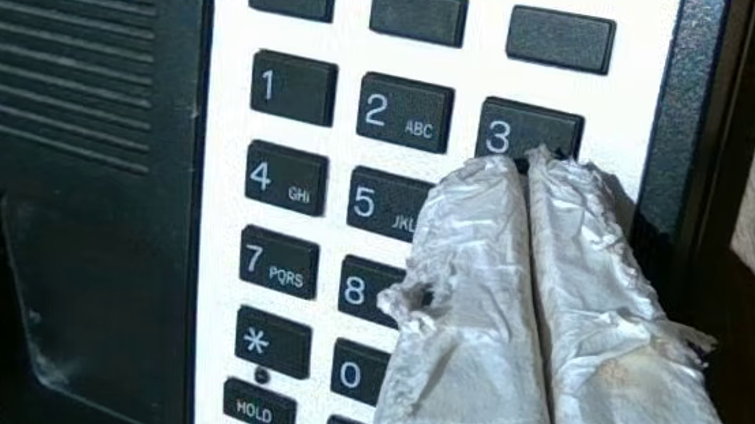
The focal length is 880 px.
(1) Tell me how wide the keys is.
Solution: ~1.0cm
